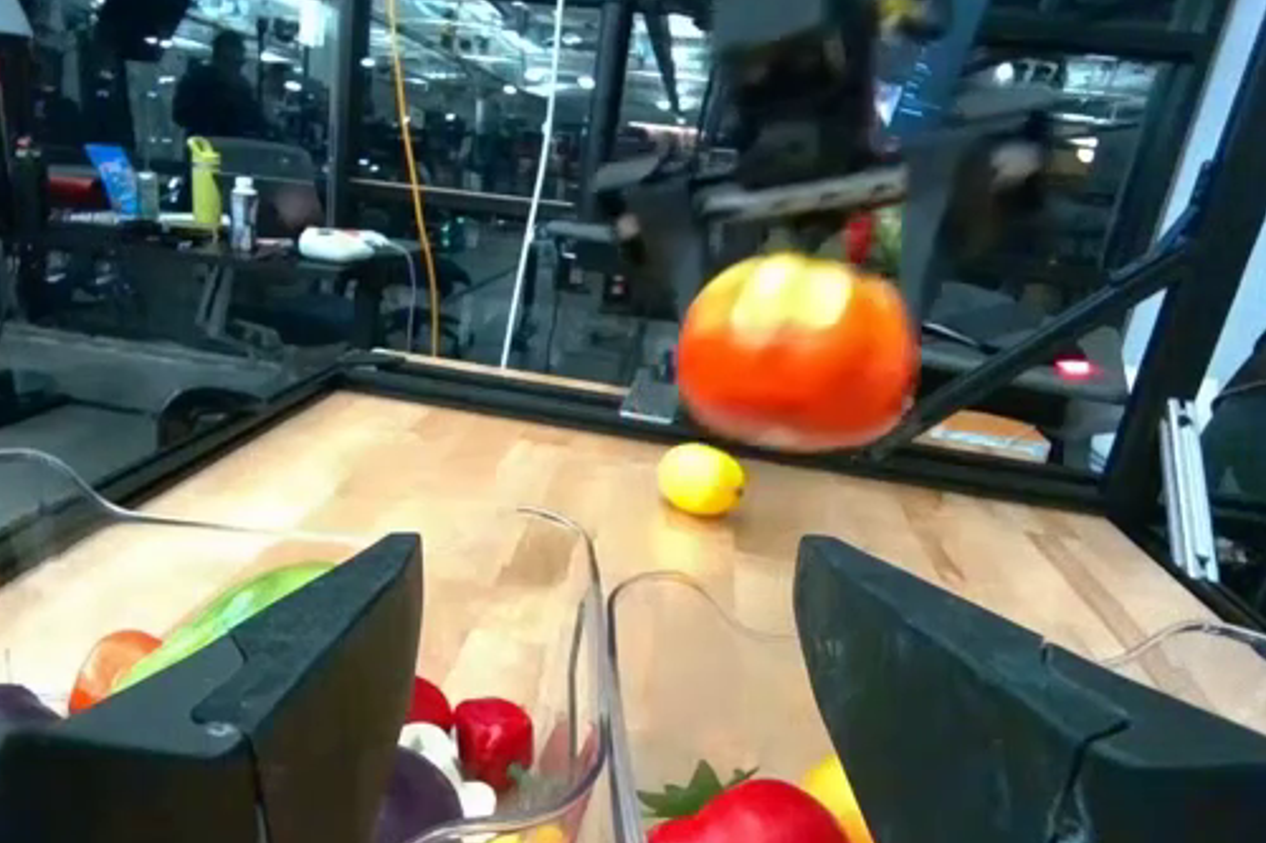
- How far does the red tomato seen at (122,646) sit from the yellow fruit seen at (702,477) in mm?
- approx. 390 millimetres
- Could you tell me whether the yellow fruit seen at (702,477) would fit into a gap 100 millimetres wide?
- yes
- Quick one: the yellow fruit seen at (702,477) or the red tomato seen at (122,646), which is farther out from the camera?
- the yellow fruit
